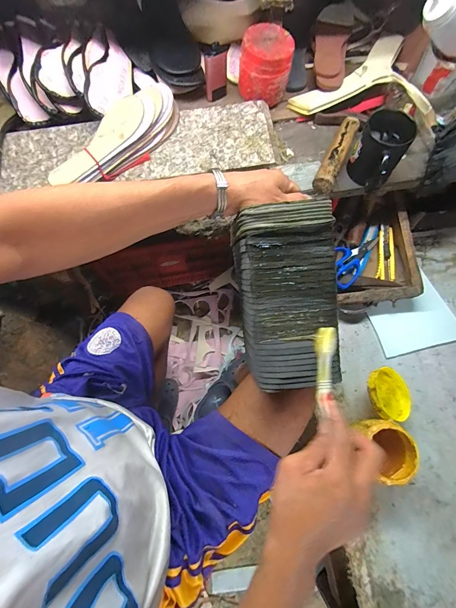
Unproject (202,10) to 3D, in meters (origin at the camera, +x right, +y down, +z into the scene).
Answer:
(-0.051, -0.601, 0.611)

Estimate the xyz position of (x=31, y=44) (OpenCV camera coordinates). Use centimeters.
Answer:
(-37.3, -49.2, 56.6)

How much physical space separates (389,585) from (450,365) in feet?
1.345

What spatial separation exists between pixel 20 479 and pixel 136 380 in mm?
330

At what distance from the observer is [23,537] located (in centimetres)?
22.7

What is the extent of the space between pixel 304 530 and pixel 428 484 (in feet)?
1.356

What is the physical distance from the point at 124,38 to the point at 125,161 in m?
0.301

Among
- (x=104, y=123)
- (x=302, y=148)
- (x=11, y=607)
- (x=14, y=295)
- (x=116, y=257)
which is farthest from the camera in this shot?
(x=14, y=295)

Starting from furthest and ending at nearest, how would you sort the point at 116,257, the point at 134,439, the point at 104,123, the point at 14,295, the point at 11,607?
1. the point at 14,295
2. the point at 116,257
3. the point at 104,123
4. the point at 134,439
5. the point at 11,607

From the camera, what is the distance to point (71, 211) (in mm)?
298

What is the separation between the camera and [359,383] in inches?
23.57

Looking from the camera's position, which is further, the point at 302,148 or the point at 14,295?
the point at 14,295

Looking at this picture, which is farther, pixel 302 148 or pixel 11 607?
pixel 302 148

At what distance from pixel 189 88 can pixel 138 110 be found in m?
0.138

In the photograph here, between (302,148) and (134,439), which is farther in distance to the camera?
(302,148)

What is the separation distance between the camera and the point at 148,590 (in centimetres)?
33.6

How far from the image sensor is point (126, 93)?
578 millimetres

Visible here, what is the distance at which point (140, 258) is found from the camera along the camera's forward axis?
937 mm

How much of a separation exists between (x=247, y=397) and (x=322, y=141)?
524 mm

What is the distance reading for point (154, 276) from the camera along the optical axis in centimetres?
107.7

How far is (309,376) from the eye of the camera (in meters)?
0.370

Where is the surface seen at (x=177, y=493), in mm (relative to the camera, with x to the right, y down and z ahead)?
(-74, 274, 431)

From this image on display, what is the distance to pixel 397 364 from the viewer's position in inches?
24.07
